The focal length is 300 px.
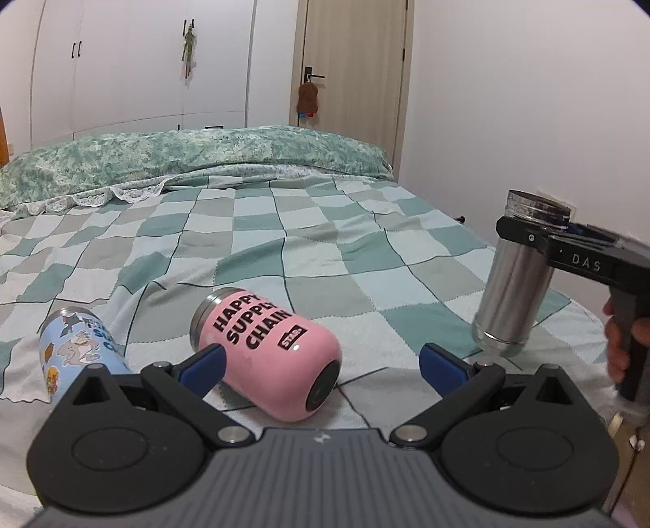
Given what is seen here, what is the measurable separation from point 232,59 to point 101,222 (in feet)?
5.39

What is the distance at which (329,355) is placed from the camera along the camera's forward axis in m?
0.21

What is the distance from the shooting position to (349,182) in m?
0.91

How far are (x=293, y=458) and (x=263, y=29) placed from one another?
2.27 meters

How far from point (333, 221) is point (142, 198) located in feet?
1.76

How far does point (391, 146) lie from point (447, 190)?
635mm

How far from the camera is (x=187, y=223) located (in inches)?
22.67

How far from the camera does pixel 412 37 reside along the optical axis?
1.82 meters

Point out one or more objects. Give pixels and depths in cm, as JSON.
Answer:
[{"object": "rolled green quilt", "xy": [195, 158], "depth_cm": 82.8}, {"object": "light blue cartoon cup", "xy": [77, 351], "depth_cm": 16.2}, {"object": "steel cup", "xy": [512, 280], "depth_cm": 22.2}, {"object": "pink cup", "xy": [270, 353], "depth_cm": 20.3}]

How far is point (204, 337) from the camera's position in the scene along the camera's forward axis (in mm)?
229

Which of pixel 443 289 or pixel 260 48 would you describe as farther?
pixel 260 48

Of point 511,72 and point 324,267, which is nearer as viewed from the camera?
point 324,267

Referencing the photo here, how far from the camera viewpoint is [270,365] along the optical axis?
0.20 m

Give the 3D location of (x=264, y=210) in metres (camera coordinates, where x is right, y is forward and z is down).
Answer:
(-0.141, 0.688, -0.139)

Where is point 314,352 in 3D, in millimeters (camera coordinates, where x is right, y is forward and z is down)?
(-7, 207, 57)

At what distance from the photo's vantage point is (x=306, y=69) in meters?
1.78

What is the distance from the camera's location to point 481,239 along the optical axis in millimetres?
574

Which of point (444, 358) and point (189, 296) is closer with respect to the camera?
point (444, 358)
